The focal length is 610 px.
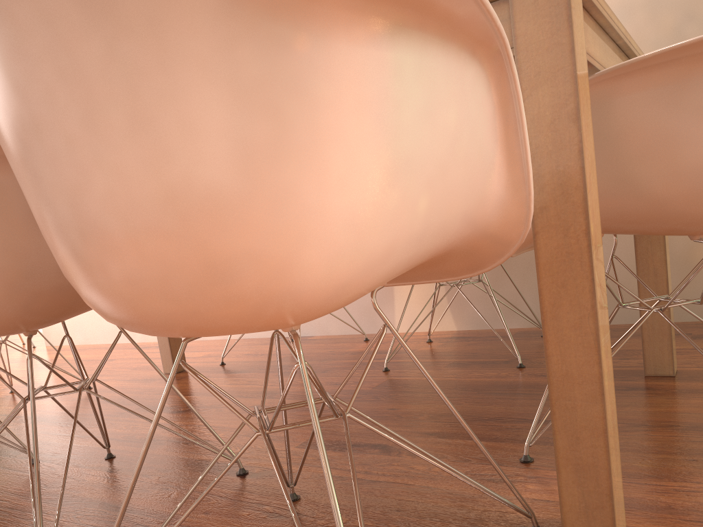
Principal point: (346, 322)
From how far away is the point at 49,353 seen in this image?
4.19m

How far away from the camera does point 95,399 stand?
8.03 ft

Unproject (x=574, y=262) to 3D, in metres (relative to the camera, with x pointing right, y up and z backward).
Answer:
(0.31, 0.08, -0.81)

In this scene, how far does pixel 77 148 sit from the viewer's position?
56 centimetres

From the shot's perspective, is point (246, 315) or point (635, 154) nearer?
point (246, 315)

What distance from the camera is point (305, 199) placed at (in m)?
0.55

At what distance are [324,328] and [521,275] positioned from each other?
1.09 m

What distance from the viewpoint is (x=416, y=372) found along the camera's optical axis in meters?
2.11

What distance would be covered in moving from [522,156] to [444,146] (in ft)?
0.51

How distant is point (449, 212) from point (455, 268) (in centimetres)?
19

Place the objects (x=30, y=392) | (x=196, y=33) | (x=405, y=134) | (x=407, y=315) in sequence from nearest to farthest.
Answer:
(x=196, y=33)
(x=405, y=134)
(x=30, y=392)
(x=407, y=315)

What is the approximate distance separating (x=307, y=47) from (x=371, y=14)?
68mm

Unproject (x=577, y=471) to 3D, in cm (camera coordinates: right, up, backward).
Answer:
(33, -21, -87)

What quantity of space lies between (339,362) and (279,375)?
145 cm

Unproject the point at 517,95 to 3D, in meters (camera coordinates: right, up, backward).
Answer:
(0.20, 0.27, -0.72)

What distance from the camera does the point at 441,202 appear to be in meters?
0.70

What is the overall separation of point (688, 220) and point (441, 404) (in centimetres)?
83

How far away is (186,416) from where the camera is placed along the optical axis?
77.4 inches

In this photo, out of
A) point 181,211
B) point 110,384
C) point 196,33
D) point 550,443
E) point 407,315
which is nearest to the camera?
point 196,33

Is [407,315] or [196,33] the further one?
[407,315]

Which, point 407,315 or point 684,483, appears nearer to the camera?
point 684,483

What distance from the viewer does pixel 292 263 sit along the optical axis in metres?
0.57

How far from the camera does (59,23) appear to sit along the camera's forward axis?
1.67ft
